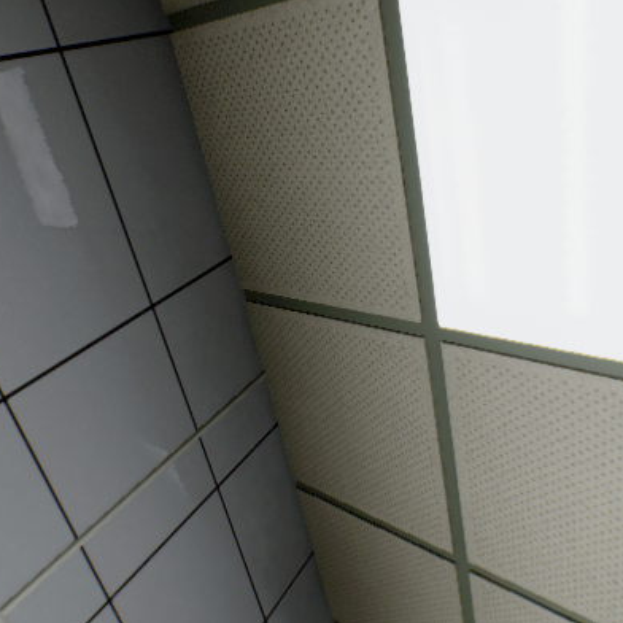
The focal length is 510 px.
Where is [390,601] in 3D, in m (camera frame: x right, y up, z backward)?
(0.35, -1.28, -2.51)

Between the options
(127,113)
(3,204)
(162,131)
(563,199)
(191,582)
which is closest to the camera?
(563,199)

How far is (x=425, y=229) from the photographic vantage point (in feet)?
4.53

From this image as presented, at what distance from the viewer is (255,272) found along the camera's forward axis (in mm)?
1897

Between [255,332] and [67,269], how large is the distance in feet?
2.72

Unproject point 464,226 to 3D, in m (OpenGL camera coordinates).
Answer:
(0.39, 0.22, -1.29)

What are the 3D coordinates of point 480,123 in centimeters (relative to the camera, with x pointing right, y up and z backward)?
(39, 44, -113)

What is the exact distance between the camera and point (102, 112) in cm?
142

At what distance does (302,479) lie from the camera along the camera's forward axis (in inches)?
96.3

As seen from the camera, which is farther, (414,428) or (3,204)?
(414,428)

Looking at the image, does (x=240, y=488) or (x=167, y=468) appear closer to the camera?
(x=167, y=468)

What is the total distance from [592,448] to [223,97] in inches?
57.7

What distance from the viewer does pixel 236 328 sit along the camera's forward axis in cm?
202

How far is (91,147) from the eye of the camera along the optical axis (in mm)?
1416

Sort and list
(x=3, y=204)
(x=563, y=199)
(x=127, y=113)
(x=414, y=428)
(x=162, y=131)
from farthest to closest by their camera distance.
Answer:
(x=414, y=428)
(x=162, y=131)
(x=127, y=113)
(x=3, y=204)
(x=563, y=199)

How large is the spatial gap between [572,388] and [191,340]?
121 centimetres

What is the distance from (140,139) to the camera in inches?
60.4

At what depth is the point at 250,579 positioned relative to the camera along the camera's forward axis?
2.36 m

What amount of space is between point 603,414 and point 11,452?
1.55 meters

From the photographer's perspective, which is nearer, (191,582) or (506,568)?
(506,568)

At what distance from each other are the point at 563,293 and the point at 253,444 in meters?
1.43

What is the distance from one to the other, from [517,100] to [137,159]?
111 cm

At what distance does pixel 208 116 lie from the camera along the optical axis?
162cm
